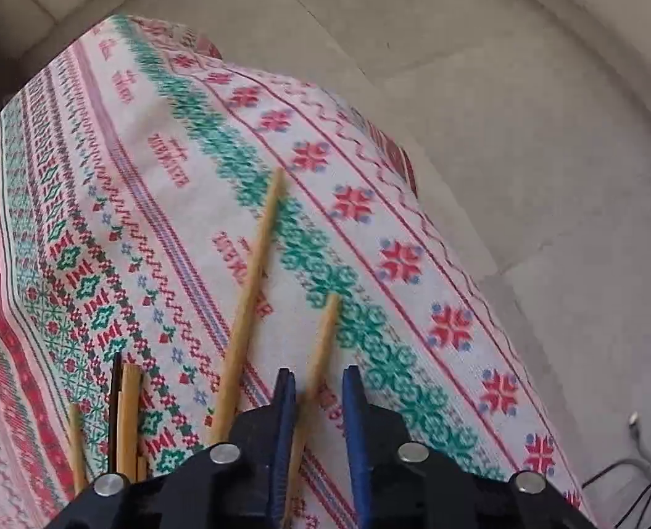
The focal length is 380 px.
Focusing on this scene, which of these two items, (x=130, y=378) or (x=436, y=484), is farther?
(x=130, y=378)

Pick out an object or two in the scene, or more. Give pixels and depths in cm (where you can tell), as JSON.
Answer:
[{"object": "loose chopstick", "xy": [292, 467]}, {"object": "cloth", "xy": [129, 201], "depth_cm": 15.9}]

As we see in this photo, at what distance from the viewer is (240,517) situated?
0.061m

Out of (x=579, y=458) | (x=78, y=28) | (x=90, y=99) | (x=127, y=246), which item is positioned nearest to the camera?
(x=127, y=246)

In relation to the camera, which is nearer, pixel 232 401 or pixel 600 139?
pixel 232 401

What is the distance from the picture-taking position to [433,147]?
0.428 m

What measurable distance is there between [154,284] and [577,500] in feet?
0.613

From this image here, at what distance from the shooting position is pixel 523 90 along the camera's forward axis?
0.426 metres

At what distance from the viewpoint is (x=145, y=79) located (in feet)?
0.578

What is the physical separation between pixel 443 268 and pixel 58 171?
208mm

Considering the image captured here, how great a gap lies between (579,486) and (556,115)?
18.36 inches

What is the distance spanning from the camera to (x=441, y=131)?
0.432 meters

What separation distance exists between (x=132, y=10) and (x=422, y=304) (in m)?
0.998

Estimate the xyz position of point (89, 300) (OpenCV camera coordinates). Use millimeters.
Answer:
(-110, 15, 153)

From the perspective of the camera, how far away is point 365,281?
12.9 cm

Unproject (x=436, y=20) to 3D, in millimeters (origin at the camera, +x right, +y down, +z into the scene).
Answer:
(173, -383, 488)

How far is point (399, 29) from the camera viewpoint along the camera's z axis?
49.3 centimetres

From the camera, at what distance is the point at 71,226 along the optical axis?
159mm
